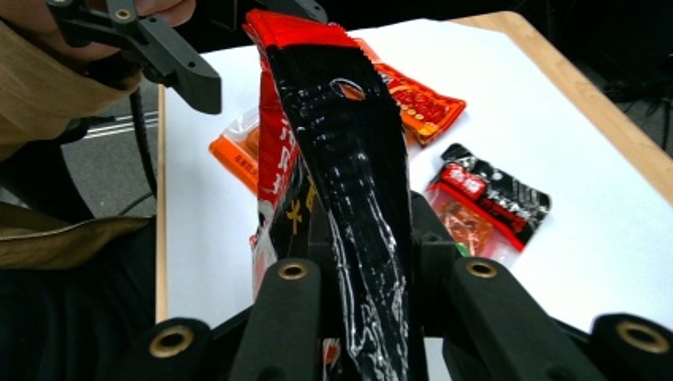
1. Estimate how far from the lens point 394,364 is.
Maybe 6.4 centimetres.
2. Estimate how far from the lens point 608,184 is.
Maybe 37.0 centimetres.
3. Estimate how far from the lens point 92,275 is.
Maybe 38.6 centimetres.
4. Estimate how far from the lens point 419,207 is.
Maybe 9.4 centimetres.
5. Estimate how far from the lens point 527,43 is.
Maybe 53.5 centimetres.
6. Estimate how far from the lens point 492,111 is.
Maybe 43.1 centimetres.
